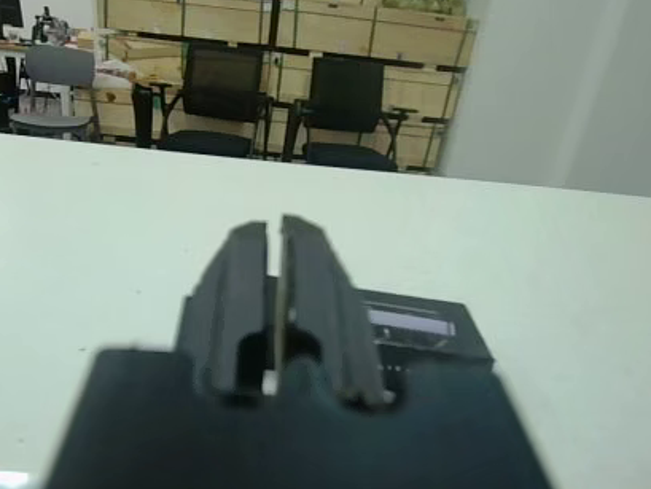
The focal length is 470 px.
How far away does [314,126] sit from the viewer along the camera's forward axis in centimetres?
272.8

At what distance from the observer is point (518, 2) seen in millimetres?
2464

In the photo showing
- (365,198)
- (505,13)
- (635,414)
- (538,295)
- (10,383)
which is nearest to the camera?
(10,383)

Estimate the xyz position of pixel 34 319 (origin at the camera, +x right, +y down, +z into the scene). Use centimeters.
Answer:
(-15.4, 3.9, 23.1)

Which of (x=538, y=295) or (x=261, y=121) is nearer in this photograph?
(x=538, y=295)

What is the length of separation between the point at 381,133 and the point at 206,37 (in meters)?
1.231

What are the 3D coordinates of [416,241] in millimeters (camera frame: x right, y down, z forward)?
(81, -2, 435)

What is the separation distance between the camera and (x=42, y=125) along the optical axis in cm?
222.9

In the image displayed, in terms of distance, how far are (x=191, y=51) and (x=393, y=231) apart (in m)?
2.493

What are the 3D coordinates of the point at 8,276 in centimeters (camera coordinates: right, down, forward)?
(-19.5, 1.9, 26.9)

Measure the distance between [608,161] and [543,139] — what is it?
1.062 feet

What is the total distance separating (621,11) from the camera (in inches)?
92.00

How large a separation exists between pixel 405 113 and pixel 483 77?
46.4 centimetres

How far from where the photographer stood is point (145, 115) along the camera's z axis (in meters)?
2.368

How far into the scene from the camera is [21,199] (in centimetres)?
39.0

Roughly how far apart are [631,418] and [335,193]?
0.370 metres

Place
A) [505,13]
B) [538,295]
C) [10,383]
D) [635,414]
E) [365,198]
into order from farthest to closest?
[505,13] → [365,198] → [538,295] → [635,414] → [10,383]

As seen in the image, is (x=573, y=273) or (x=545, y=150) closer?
(x=573, y=273)

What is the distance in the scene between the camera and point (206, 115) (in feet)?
8.845

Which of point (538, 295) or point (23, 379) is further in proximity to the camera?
point (538, 295)

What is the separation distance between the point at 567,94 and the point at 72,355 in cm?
276.9

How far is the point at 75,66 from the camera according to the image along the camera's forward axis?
8.225 feet

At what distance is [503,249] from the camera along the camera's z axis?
448 millimetres
